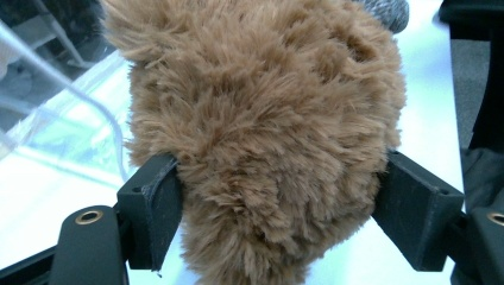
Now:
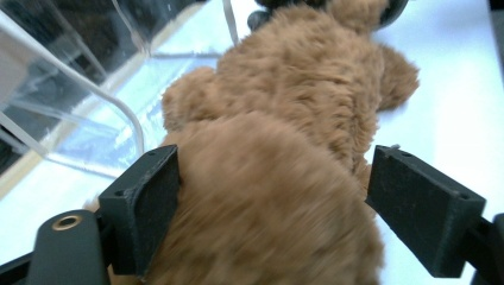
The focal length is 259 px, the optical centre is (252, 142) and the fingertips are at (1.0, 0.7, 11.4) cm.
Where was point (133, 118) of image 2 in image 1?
[111, 118]
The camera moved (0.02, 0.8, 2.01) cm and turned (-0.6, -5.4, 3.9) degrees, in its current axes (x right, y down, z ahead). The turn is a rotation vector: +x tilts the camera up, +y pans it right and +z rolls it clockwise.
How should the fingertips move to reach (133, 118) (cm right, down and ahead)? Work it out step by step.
Match in image 1: (111, 118)
Lens distortion: small
Corrected for the turn = (111, 118) rotated by (0.6, 5.4, -3.9) degrees = (140, 125)
Parallax in x = 140 - 133 = 7 px, too small to triangulate
Depth by eye ≈ 23.8 cm
Right of the camera = (x - centre x) · depth / focal length = (133 - 252) · 23.8 / 259 = -10.9 cm
Down from the camera = (y - centre y) · depth / focal length = (118 - 142) · 23.8 / 259 = -2.2 cm
From the fingertips = (right, down, depth) - fingertips = (-10.9, -2.2, 23.8) - (1.0, 0.7, 11.4) = (-11.9, -2.9, 12.4) cm
Between the fingers? no
